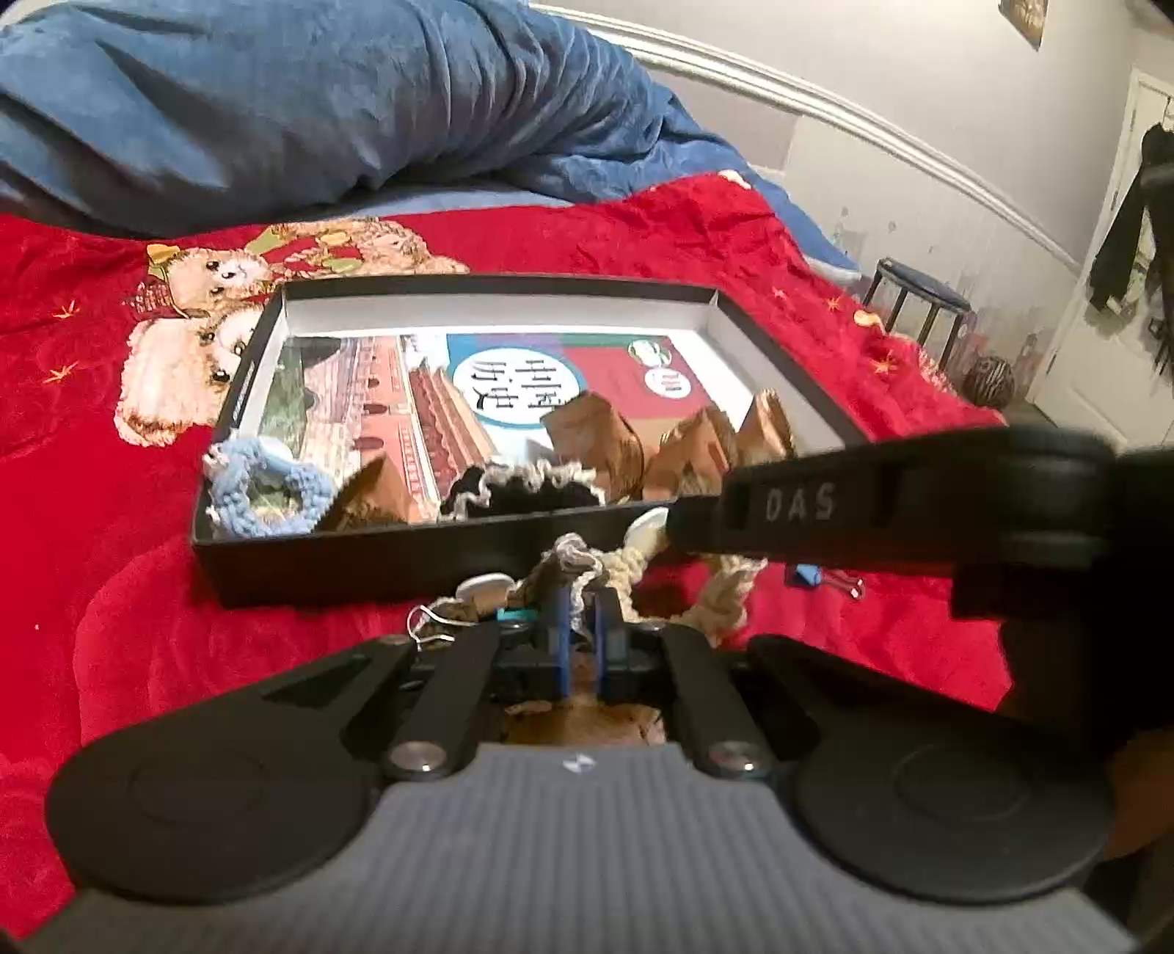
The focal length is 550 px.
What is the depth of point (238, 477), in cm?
17.1
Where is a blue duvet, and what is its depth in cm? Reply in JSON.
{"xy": [279, 127], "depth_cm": 41.5}
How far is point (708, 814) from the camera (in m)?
0.050
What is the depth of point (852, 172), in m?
1.242
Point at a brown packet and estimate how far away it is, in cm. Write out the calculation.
Position in the image: (588, 432)
Endpoints: (561, 406), (638, 486)
Size in the image = √((638 - 561)² + (486 - 406)²) = 111 px
True size ≈ 4.9 cm
Distance = focal length · true size / size in the image = 550 · 4.9 / 111 = 24.3 cm
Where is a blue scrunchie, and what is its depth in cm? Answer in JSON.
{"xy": [238, 461], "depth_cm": 17.5}
